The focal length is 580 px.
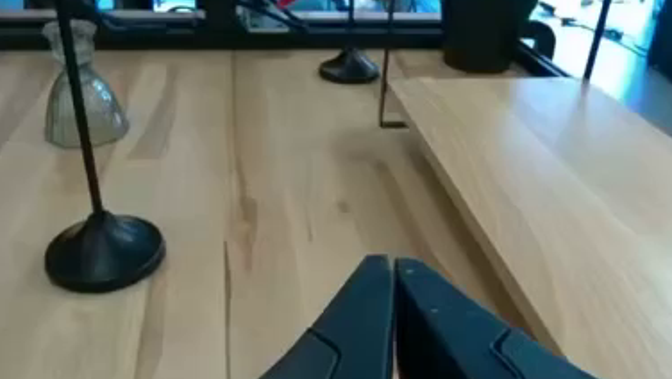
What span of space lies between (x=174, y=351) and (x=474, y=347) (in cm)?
25.8

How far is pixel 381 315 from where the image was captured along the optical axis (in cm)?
8.0

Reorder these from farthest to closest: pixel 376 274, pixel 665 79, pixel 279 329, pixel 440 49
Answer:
pixel 665 79
pixel 440 49
pixel 279 329
pixel 376 274

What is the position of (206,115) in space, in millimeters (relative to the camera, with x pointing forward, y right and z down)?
(557, -123, -70)

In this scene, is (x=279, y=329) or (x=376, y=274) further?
(x=279, y=329)

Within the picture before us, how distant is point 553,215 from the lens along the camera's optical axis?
35.0cm

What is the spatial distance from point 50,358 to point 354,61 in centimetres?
46.6

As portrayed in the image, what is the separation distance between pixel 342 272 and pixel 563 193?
5.94 inches

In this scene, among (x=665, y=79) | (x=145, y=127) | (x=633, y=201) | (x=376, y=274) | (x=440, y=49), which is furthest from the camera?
(x=665, y=79)

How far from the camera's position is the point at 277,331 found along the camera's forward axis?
31.6cm

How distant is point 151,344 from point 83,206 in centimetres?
15.1

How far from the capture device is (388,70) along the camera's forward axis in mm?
693

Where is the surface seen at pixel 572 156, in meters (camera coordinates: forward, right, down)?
(0.417, 0.171, -0.024)

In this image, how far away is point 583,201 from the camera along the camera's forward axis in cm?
36.6

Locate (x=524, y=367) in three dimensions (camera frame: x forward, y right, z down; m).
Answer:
(0.065, 0.021, 0.020)

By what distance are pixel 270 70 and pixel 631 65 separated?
363.6 centimetres

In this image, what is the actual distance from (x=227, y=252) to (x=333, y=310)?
0.30m

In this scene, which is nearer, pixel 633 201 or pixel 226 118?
pixel 633 201

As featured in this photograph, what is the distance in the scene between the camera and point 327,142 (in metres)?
0.52

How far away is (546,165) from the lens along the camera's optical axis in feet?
1.33

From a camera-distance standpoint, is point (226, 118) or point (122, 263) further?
point (226, 118)

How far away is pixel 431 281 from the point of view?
0.09 meters

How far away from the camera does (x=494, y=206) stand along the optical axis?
1.166 ft
